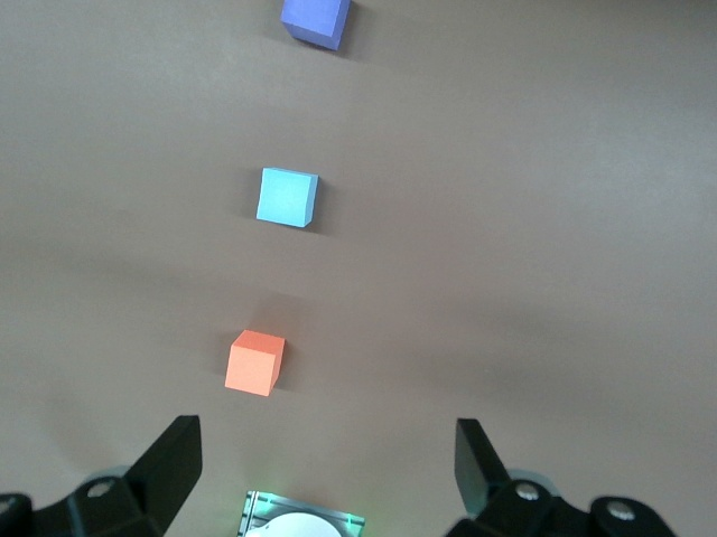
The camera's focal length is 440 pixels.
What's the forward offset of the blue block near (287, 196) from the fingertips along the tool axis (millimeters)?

365 mm

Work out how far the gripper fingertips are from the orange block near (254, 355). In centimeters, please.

42.5 cm

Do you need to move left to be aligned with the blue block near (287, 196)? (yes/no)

yes

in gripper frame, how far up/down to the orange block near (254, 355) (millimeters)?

down by 97 mm

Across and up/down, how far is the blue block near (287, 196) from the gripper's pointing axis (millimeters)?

left by 73 mm, up by 106 mm

